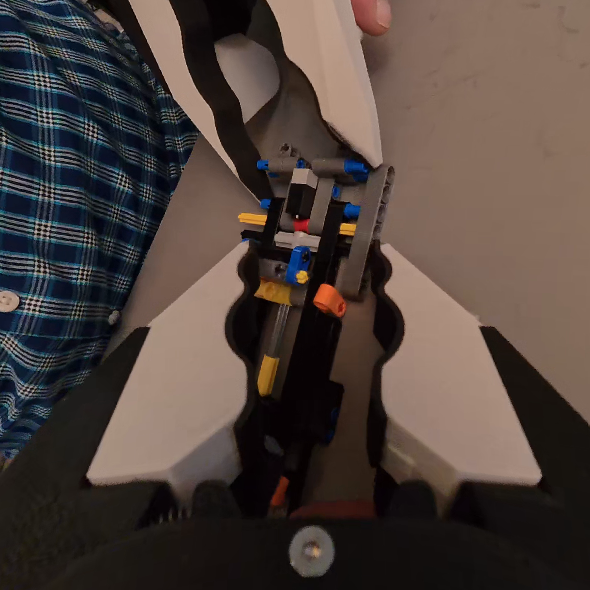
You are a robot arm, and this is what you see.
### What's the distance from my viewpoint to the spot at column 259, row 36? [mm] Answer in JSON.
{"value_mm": 228}

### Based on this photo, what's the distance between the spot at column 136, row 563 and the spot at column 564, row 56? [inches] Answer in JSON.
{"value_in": 6.7}

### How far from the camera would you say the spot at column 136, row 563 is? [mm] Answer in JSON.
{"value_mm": 51}

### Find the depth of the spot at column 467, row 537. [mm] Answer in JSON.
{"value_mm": 51}

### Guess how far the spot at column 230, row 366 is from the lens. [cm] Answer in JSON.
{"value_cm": 8.3}

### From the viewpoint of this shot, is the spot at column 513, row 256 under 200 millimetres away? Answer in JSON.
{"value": true}

